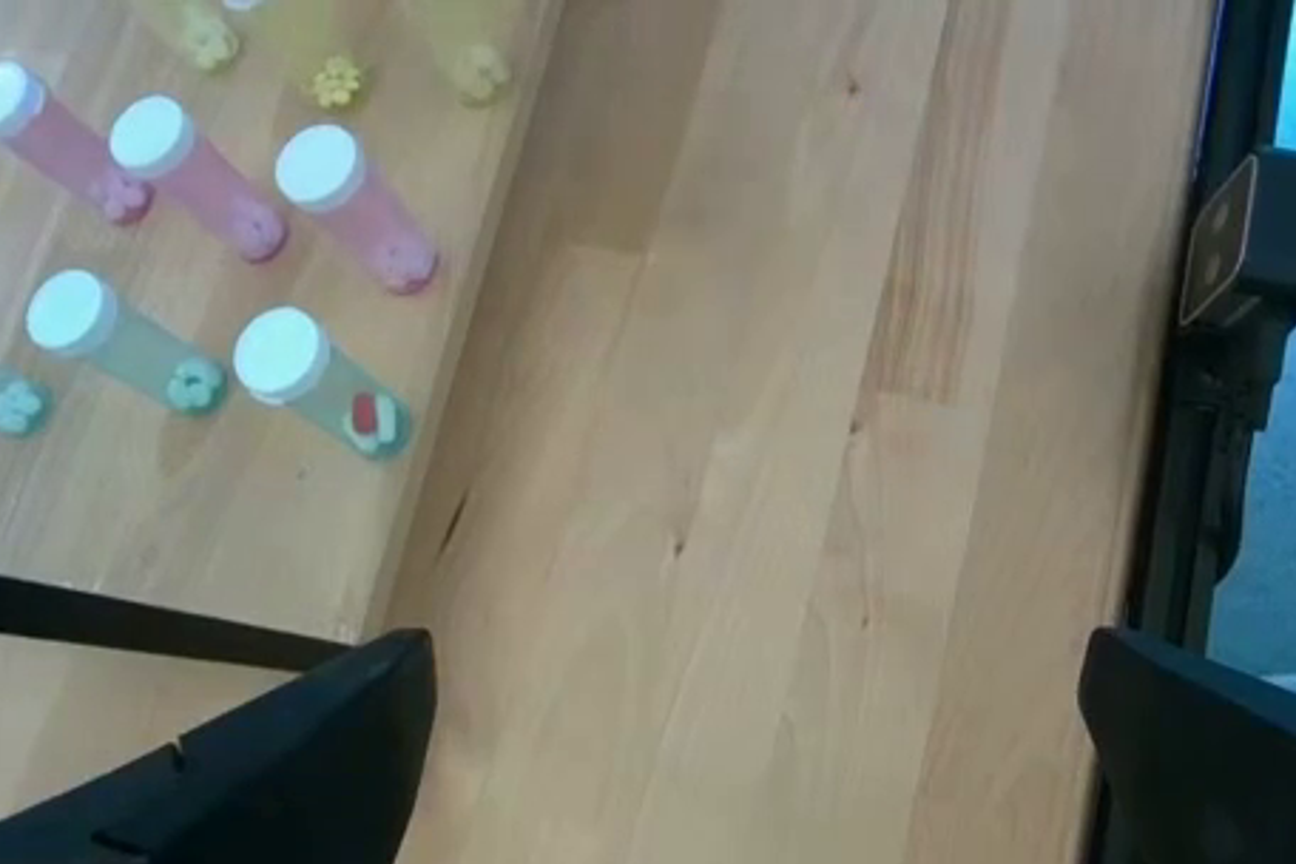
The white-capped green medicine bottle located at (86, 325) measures two centimetres across.
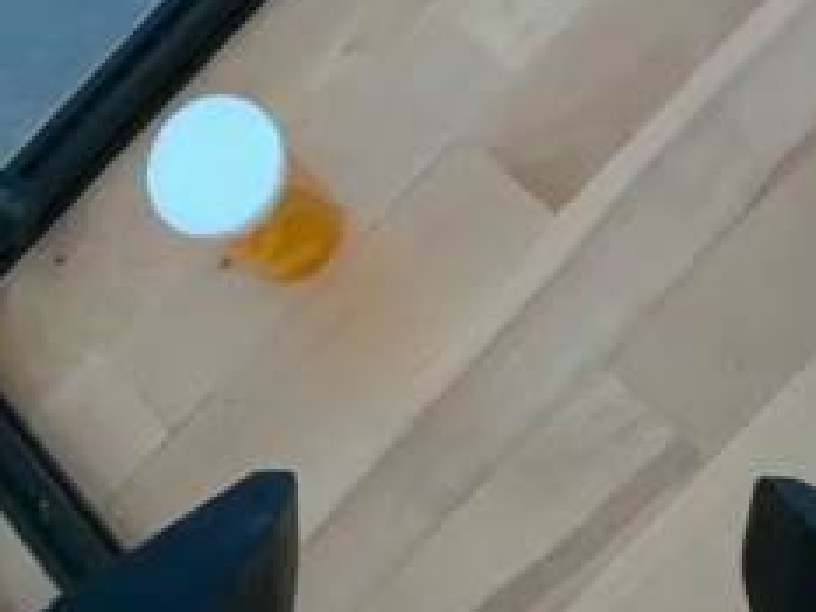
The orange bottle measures four centimetres across.
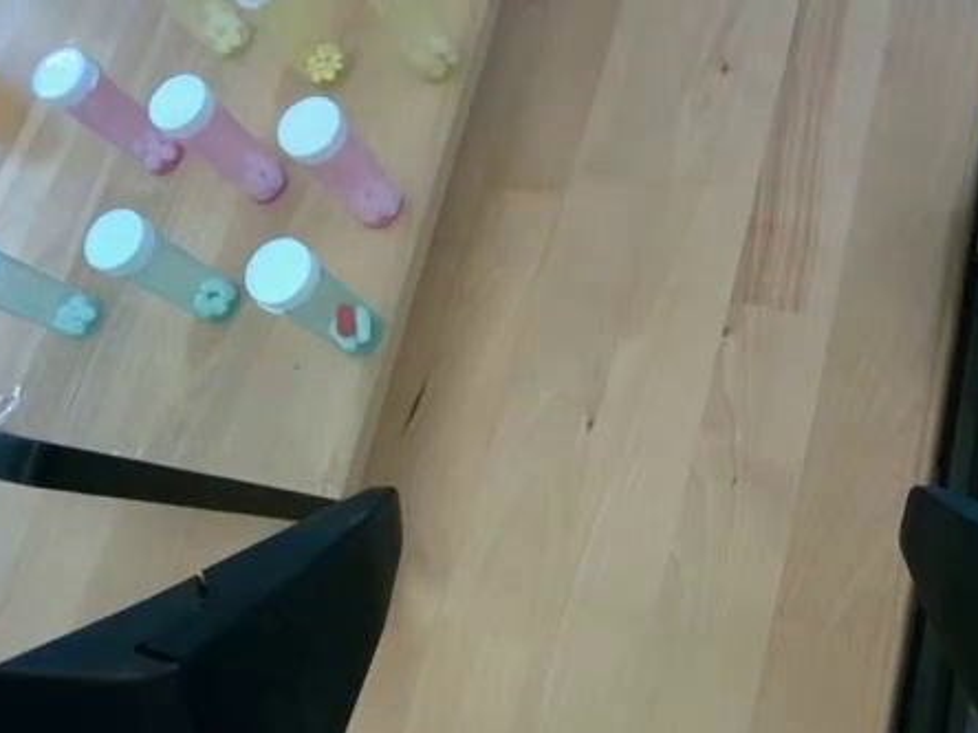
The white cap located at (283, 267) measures three centimetres across.
